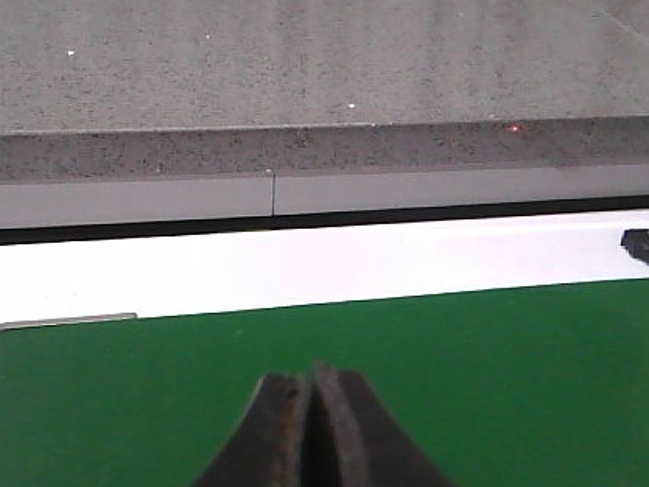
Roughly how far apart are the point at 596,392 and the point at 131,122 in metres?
0.37

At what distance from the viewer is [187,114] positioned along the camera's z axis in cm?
58.5

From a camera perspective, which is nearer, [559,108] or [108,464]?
[108,464]

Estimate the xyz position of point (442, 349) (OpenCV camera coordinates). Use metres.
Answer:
(0.065, 0.058, 0.420)

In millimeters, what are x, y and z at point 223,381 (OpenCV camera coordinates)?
(-52, 71, 392)

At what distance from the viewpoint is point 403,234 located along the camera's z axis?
24.99 inches

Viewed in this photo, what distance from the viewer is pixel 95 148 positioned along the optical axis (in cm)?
56.2

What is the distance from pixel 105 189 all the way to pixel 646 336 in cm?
39.6

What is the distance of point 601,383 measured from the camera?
0.40 m

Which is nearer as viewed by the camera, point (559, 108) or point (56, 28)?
point (559, 108)

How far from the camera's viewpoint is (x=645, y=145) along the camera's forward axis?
0.64 metres

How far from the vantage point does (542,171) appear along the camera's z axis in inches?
25.64

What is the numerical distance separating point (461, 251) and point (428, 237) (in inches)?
1.20

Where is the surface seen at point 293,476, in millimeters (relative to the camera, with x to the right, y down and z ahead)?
(-4, 26, 86)

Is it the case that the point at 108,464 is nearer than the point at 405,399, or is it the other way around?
the point at 108,464

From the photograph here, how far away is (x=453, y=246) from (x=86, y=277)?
28.9 centimetres

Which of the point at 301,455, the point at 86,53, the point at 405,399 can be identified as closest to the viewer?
the point at 301,455

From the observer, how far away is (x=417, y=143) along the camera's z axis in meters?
0.60

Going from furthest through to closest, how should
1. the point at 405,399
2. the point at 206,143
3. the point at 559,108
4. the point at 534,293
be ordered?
1. the point at 559,108
2. the point at 206,143
3. the point at 534,293
4. the point at 405,399

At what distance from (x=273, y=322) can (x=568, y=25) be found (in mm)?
527

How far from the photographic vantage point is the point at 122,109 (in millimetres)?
584

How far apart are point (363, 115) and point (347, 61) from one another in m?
0.11

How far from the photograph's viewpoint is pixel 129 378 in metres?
0.39
